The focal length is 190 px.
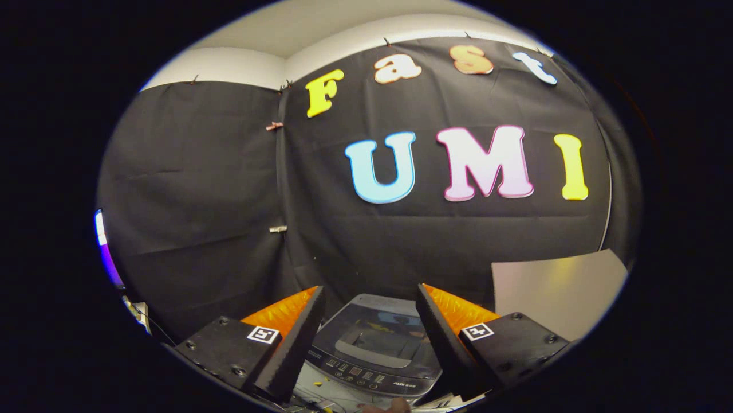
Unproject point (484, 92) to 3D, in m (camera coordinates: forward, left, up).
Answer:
(0.507, -0.465, 0.578)

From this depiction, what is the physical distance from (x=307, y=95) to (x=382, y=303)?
1.318 metres

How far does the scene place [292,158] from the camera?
3.413 ft

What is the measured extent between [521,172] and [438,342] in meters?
0.736

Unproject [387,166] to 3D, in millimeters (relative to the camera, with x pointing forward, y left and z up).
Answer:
(781, -65, 238)

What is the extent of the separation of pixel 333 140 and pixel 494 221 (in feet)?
2.810

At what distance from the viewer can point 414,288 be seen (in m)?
0.821

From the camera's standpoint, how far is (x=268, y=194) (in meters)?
1.017

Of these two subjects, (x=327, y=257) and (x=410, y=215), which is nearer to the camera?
(x=410, y=215)

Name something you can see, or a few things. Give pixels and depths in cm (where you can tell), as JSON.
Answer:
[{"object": "control panel", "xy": [358, 374]}, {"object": "grey top-loading washing machine", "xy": [372, 345]}, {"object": "black cloth wall", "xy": [401, 241], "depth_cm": 81.2}, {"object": "pale flat board", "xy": [555, 289]}]

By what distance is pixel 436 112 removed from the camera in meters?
0.633

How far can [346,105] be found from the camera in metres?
0.810

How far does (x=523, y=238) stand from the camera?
55.9 cm

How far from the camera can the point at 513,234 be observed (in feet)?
1.894

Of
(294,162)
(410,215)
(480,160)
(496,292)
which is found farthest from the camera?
(294,162)

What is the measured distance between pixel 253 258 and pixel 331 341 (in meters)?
0.770

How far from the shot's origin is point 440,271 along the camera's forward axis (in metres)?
0.747
